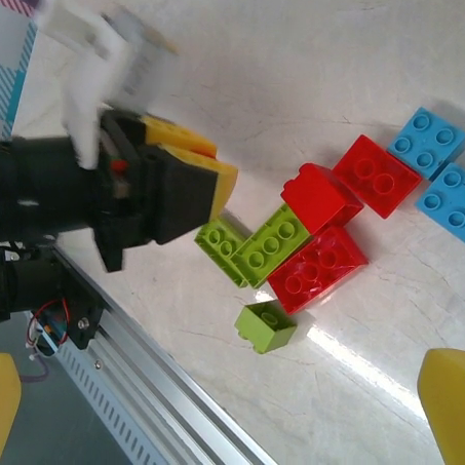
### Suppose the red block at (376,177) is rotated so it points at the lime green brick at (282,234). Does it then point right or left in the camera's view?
left

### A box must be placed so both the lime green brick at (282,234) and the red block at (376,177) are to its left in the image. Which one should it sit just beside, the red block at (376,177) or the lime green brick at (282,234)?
the red block

